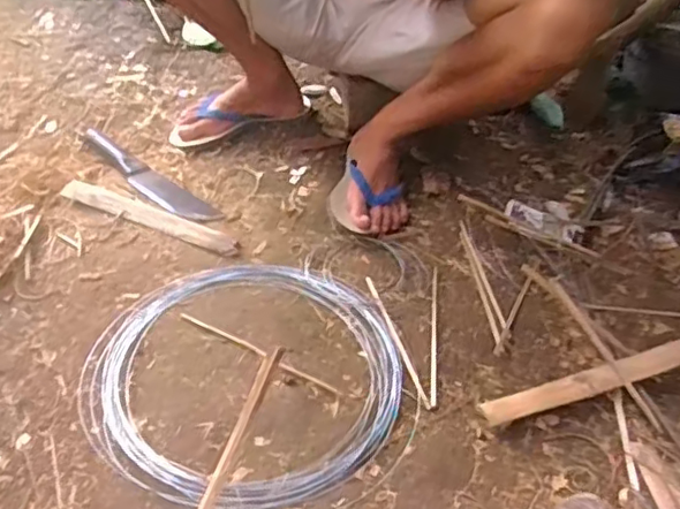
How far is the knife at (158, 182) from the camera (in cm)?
117.2
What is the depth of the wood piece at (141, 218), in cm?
106.3
